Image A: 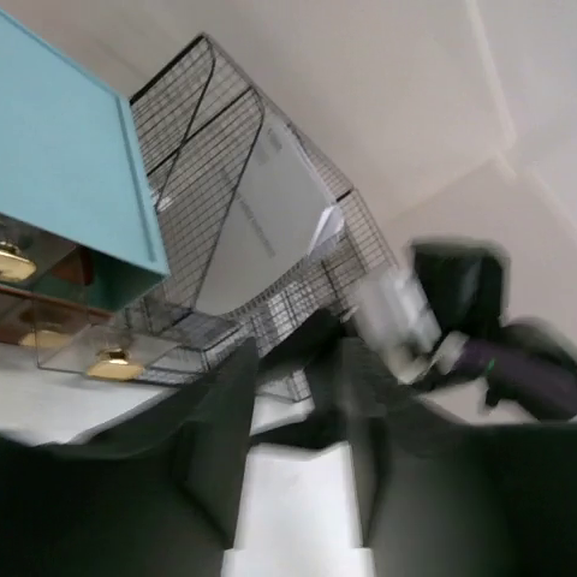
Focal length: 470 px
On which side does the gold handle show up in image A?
left
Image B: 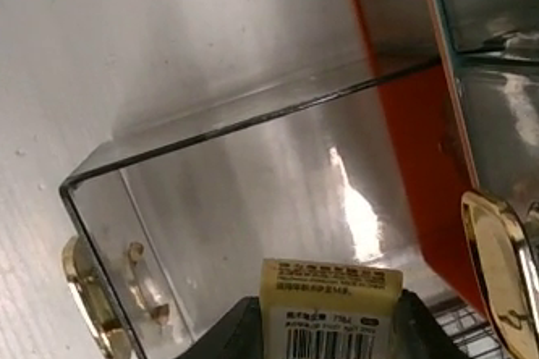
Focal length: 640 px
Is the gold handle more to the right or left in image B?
left
